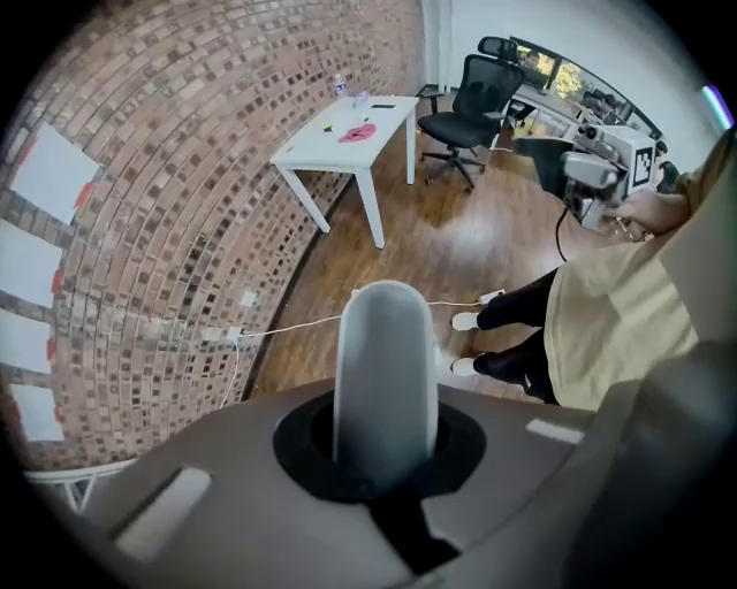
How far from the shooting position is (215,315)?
0.775 m

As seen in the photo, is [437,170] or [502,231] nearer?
[502,231]

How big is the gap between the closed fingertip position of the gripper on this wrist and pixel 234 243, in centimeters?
102.3

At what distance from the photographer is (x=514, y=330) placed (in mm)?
1015

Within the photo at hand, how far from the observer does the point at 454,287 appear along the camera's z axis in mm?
1167

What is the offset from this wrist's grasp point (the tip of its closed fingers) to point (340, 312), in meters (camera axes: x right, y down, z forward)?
(-0.236, 0.117, 1.132)

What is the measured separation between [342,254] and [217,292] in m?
0.902

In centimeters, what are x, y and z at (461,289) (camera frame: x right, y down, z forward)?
(62.9, 0.4, 115.5)

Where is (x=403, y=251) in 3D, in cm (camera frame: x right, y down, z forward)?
(24.0, -28.5, 129.6)

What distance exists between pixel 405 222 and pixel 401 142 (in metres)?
1.240

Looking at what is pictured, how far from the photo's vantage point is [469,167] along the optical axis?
4.760 feet

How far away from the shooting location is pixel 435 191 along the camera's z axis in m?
1.410

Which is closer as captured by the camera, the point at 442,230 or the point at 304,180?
the point at 304,180

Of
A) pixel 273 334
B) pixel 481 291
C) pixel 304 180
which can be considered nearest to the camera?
pixel 304 180

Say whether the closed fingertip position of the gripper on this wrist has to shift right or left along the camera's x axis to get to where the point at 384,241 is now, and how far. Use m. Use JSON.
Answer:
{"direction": "right", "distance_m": 0.082}

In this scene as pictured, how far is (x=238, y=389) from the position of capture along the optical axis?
1051 mm

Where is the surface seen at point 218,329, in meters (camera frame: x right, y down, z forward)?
(-0.891, 0.238, 0.807)

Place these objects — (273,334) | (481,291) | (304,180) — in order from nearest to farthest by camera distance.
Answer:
(304,180) → (481,291) → (273,334)

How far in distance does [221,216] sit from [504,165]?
254.2cm

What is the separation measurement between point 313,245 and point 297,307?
535 mm

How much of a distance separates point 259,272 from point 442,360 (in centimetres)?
130.9

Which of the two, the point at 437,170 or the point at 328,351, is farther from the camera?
the point at 437,170

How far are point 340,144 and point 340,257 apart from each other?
32.26 inches

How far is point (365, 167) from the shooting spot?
0.630 m

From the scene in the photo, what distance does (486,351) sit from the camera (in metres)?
1.015

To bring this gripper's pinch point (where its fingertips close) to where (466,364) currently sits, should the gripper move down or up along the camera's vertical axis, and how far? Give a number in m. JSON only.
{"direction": "down", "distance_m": 0.414}

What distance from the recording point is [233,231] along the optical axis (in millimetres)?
735
